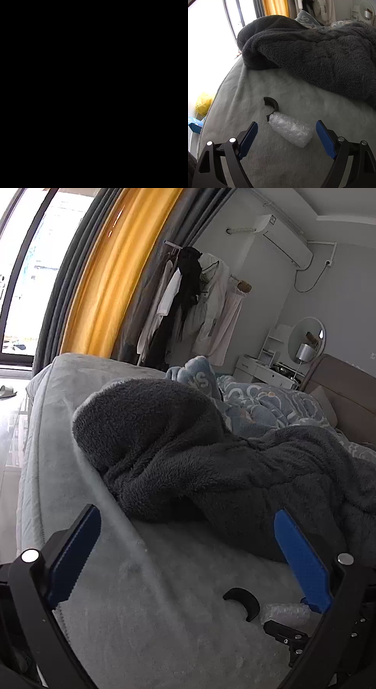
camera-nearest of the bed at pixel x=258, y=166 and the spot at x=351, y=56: the bed at pixel x=258, y=166
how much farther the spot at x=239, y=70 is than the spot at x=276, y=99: 120 mm
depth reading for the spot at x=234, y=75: 287 mm
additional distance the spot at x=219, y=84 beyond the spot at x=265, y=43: 978 mm
